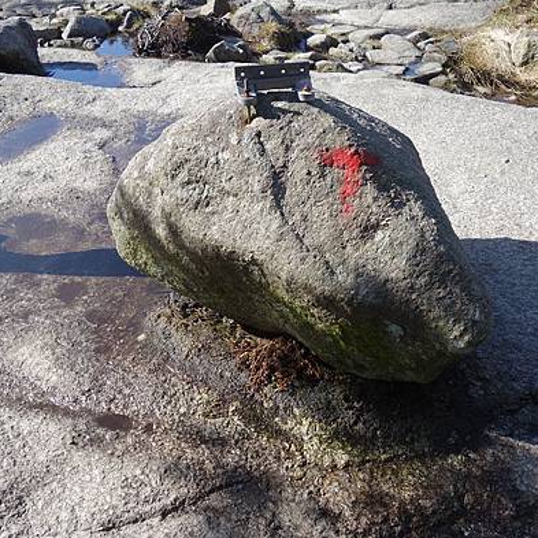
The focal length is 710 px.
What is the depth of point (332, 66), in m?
7.480
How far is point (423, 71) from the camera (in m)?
7.375
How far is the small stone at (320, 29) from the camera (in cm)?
937.5
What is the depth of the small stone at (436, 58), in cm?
771.9
